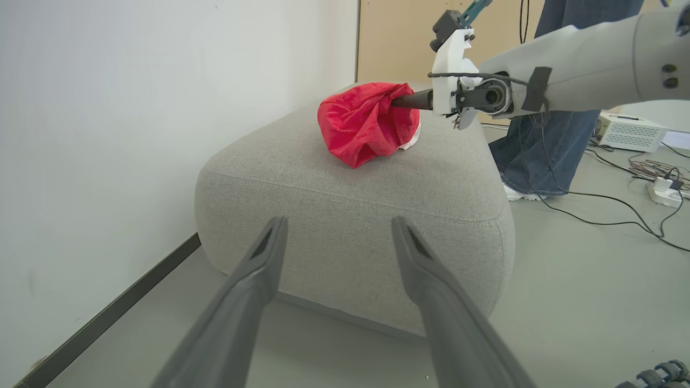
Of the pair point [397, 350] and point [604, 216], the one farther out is point [604, 216].
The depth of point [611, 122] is 1.351 m.
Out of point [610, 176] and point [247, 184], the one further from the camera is point [610, 176].
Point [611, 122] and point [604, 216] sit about 0.833 m from each other.
